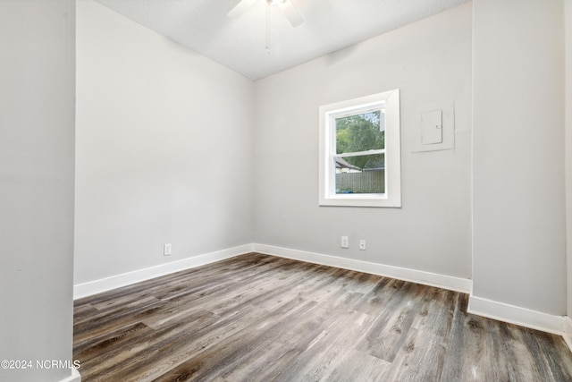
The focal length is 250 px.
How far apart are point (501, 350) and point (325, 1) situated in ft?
9.87

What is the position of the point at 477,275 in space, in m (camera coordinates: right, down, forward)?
(1.54, 0.67, 2.00)

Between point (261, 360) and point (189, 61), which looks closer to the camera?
point (261, 360)

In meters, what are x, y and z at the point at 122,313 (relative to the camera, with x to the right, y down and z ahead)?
(-1.25, 0.93, 1.91)

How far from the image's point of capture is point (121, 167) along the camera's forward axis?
8.24ft

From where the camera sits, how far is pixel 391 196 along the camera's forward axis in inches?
110

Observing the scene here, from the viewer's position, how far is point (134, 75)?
2.62 metres

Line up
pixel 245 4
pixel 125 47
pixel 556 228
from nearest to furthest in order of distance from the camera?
pixel 556 228 < pixel 245 4 < pixel 125 47

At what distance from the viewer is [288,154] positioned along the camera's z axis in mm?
3656

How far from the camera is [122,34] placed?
253 centimetres

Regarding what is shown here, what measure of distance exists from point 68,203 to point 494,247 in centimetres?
270

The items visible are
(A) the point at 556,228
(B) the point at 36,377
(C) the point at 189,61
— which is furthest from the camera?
(C) the point at 189,61

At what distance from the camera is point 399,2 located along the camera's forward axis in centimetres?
238

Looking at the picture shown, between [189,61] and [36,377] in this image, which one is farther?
[189,61]

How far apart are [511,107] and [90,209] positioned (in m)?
3.61

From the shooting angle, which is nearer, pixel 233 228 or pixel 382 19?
pixel 382 19

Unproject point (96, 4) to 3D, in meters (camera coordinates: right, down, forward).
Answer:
(-1.78, -1.75, 2.35)

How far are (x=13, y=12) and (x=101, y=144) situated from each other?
1.65 metres

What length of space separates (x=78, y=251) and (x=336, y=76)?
336 cm

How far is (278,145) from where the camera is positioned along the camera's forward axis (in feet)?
12.3

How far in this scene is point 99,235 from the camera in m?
2.35

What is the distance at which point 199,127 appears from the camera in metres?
3.25

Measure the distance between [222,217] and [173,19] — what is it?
2364mm
